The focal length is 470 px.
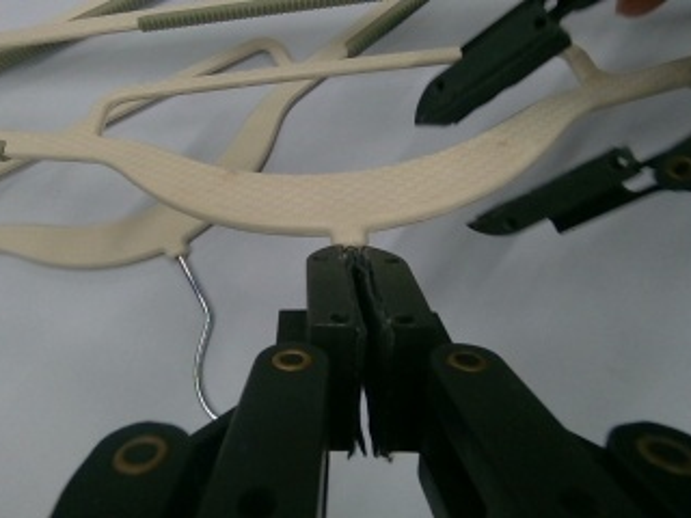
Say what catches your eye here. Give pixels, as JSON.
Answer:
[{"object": "top hanger", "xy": [279, 199]}]

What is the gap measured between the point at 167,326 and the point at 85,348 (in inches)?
1.28

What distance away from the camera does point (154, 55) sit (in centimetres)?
20.3

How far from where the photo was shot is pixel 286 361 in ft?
0.233

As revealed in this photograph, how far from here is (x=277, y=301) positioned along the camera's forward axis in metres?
0.176

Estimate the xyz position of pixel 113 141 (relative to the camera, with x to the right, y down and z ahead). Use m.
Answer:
(-0.058, -0.030, 0.113)

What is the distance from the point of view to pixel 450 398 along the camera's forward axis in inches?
2.58

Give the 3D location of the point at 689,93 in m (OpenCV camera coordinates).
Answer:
(0.137, -0.066, 0.199)

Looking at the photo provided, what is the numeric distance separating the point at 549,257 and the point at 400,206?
0.110 m

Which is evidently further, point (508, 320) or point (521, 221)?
point (508, 320)

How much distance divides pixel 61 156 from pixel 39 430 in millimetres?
108

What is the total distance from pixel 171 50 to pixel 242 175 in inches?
5.62

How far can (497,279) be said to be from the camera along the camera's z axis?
180 millimetres

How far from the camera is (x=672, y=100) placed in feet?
0.651

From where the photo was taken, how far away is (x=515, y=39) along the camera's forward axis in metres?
0.122

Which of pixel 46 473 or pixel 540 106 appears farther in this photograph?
pixel 46 473

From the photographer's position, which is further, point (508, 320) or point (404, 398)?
point (508, 320)

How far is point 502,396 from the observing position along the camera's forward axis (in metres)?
0.066
